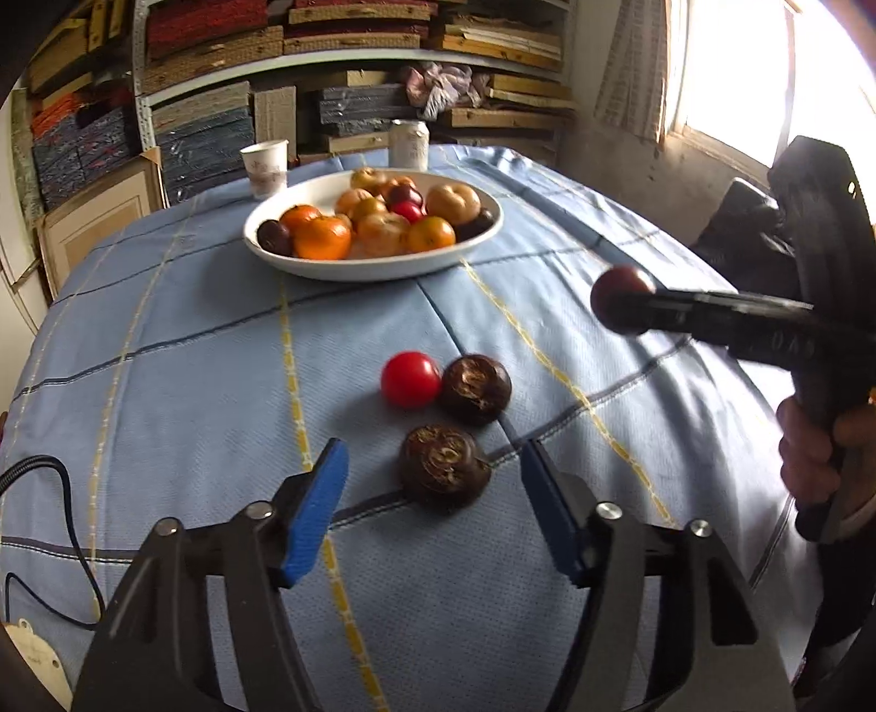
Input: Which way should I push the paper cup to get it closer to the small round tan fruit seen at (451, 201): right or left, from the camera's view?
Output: right
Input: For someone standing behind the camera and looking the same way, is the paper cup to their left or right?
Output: left
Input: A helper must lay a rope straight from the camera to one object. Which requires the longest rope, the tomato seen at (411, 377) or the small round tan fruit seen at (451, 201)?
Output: the small round tan fruit
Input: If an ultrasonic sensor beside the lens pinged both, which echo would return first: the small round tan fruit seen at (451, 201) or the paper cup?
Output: the small round tan fruit
